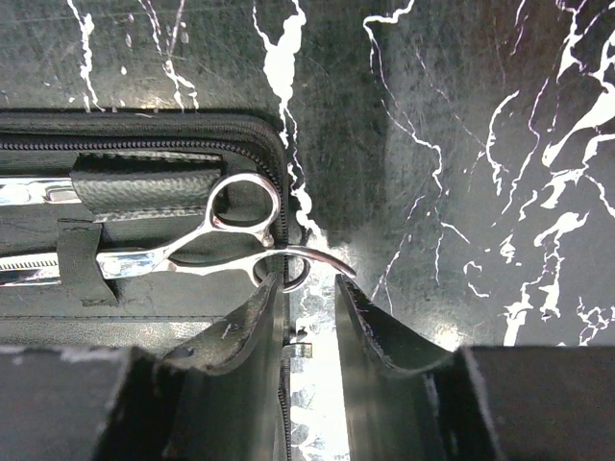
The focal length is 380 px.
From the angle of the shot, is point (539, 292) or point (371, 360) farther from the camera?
point (539, 292)

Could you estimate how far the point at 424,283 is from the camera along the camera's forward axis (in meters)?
0.175

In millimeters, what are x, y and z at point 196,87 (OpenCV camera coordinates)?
(-42, -53, 136)

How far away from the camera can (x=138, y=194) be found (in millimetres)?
139

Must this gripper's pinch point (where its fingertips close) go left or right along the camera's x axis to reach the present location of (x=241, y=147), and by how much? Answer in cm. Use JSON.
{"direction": "left", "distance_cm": 2.3}

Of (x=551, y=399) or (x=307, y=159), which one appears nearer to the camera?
(x=551, y=399)

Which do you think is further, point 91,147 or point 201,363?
point 91,147

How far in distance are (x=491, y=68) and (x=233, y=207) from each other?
0.355 feet

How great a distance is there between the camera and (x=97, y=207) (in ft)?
0.474

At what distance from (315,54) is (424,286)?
11.1 centimetres

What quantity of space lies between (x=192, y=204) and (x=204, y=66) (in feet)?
0.164

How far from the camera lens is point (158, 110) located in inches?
5.46

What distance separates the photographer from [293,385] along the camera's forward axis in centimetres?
20.3

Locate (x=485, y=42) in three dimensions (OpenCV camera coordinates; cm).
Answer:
(6.1, -6.7, 13.1)

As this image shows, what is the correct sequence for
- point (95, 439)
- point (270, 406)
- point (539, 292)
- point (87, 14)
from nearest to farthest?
1. point (95, 439)
2. point (270, 406)
3. point (87, 14)
4. point (539, 292)

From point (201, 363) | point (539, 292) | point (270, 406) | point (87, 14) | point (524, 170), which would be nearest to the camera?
point (201, 363)

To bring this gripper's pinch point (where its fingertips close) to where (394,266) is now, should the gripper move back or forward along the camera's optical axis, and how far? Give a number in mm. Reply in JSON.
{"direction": "forward", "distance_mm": 22}

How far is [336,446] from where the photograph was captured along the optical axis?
226 millimetres

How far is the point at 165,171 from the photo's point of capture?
13.7 centimetres

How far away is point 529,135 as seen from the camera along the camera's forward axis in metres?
0.146

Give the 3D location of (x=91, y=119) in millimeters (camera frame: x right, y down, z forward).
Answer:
(-78, -41, 133)

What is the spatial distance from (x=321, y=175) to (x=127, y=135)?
7.3cm

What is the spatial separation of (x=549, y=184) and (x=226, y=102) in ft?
0.440

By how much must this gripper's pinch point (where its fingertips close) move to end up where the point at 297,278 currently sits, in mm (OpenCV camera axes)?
(-4, 0, 20)

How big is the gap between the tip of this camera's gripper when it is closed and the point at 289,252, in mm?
16

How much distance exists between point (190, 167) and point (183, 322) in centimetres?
7.6

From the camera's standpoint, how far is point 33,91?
135 mm
